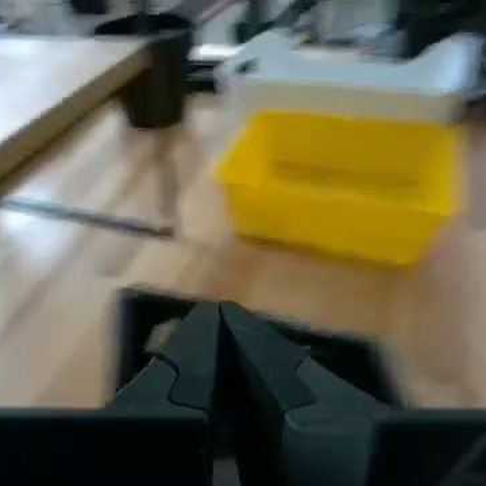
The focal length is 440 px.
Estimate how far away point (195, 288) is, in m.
0.303
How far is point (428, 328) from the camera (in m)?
0.258
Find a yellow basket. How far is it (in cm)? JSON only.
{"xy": [326, 209], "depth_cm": 28.2}
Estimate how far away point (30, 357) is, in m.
0.274
